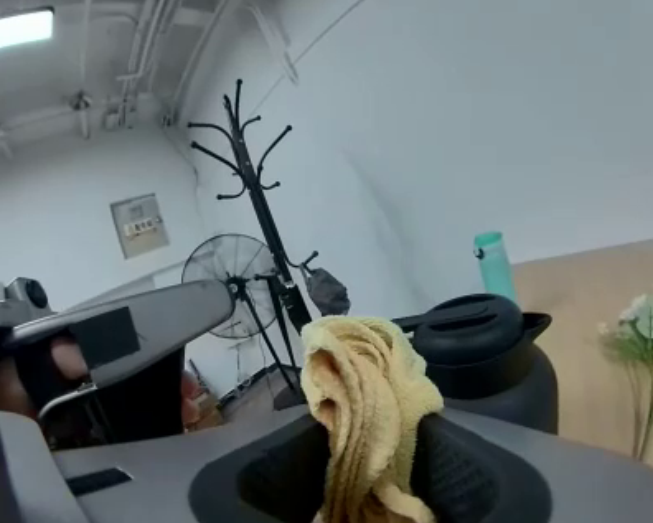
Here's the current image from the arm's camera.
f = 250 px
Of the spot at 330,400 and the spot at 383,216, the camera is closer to the spot at 330,400.
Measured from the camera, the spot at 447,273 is 105.5 cm away.
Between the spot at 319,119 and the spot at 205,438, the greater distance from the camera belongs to the spot at 319,119.
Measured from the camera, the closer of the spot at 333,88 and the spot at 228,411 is the spot at 333,88.
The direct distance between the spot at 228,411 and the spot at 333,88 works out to 274.0 cm.
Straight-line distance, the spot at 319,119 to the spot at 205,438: 149.8 cm.
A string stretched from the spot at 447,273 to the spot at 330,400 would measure 111.4 cm.
